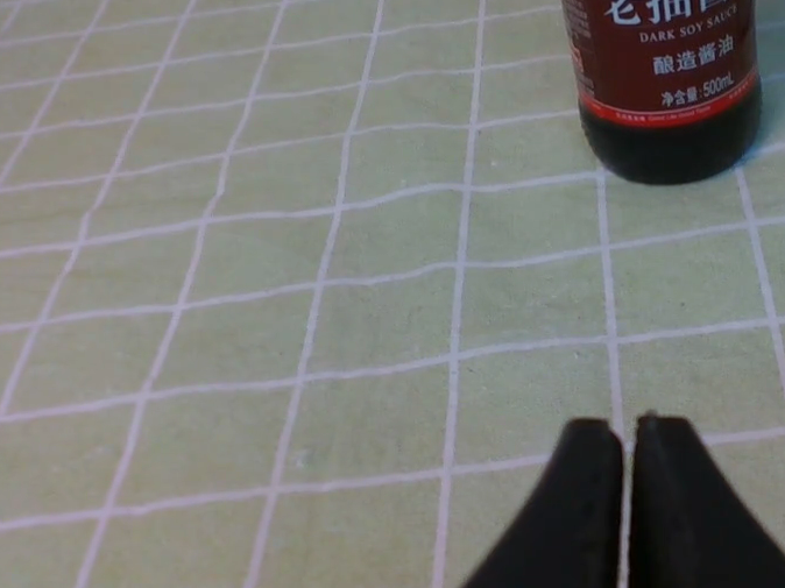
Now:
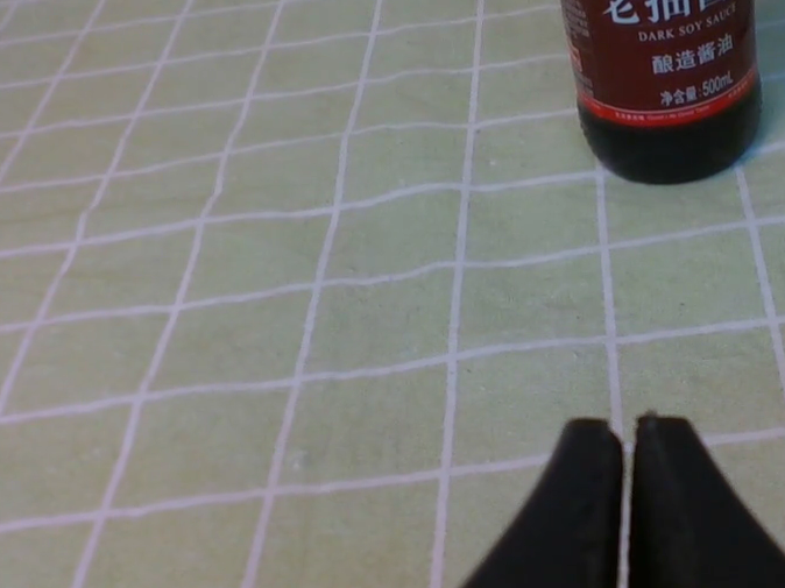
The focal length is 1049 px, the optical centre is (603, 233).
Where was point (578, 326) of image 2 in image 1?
[579, 326]
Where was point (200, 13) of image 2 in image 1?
[203, 14]
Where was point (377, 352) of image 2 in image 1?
[379, 351]
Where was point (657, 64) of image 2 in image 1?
[658, 65]
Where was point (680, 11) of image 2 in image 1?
[681, 12]
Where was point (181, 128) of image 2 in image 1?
[183, 128]
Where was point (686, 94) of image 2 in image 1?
[687, 95]
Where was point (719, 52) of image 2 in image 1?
[720, 53]
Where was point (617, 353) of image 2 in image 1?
[618, 353]
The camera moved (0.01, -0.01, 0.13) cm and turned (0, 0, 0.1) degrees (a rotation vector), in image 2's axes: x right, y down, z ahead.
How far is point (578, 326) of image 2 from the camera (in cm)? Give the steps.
In image 1: (579, 326)
Lens distortion: small
Without the rotation = (579, 326) rotated by (0, 0, -0.1) degrees = (579, 326)
Disparity in x = 579 − 578 = 1 px, too small to triangulate
Estimated depth ≈ 31.6 cm
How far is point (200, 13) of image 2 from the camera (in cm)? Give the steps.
In image 1: (203, 14)
Lens distortion: small
Without the rotation = (203, 14) rotated by (0, 0, -0.1) degrees = (203, 15)
Disparity in x = 203 − 200 = 3 px, too small to triangulate
Estimated depth ≈ 49.4 cm
